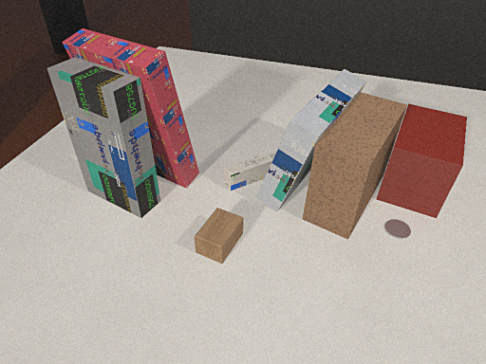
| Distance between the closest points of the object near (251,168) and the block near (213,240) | 2.0 inches |
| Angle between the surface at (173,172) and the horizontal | 78° |
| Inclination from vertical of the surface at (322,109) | 74° |
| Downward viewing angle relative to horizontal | 40° |
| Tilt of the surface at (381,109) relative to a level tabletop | 0° |
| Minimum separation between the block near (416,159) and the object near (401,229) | 0.9 inches |
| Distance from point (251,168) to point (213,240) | 4.4 inches |
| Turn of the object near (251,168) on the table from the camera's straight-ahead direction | 59° |
